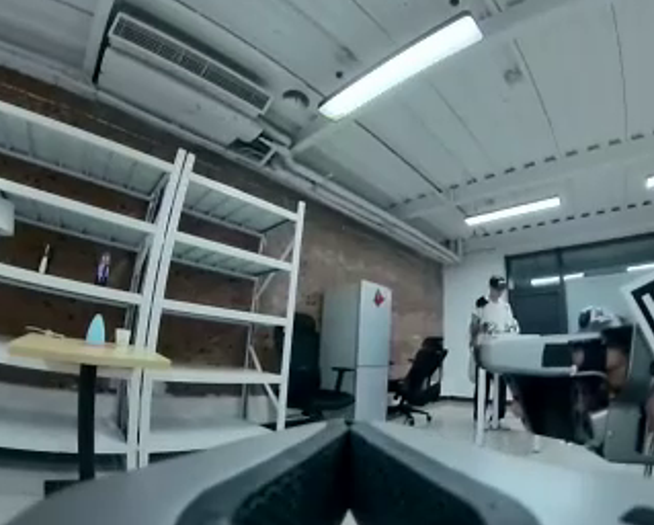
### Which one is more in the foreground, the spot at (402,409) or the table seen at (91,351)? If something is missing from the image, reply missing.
It looks like the table seen at (91,351) is nearer.

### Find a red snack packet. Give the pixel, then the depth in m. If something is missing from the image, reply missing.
missing

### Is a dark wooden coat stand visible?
no

